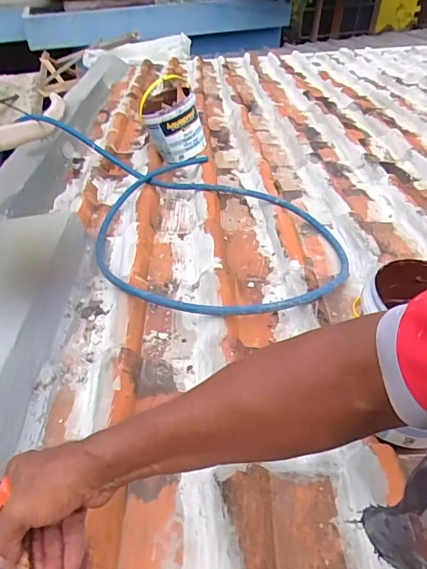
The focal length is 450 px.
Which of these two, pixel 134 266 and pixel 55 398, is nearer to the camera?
pixel 55 398

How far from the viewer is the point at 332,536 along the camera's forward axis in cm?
54.8

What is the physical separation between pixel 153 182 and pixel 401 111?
126.2 centimetres

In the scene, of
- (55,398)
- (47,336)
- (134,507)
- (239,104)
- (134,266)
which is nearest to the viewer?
(134,507)

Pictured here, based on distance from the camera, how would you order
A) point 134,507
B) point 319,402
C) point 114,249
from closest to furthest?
point 319,402, point 134,507, point 114,249

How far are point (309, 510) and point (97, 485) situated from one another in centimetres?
30.0

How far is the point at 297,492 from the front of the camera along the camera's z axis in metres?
0.581

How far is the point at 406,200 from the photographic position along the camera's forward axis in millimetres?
1241

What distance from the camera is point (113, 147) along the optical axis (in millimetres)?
1781

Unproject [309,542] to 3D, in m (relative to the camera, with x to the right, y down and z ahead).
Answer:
(0.115, 0.307, 0.542)

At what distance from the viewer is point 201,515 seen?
1.862 ft

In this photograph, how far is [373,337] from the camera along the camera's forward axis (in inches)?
13.42

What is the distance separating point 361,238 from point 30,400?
0.789 m

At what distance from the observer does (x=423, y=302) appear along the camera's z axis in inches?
11.54

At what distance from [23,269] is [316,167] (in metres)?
0.990

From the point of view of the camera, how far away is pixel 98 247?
1.131 m

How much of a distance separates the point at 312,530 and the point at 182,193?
40.85 inches

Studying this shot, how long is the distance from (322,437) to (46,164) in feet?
4.476

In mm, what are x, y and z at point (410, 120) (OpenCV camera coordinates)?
(831, -692, 1917)

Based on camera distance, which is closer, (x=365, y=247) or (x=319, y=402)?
(x=319, y=402)

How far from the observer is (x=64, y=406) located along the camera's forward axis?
0.725 meters

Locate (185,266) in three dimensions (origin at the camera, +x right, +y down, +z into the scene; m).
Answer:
(-0.065, -0.041, 1.063)

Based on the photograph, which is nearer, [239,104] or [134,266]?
[134,266]
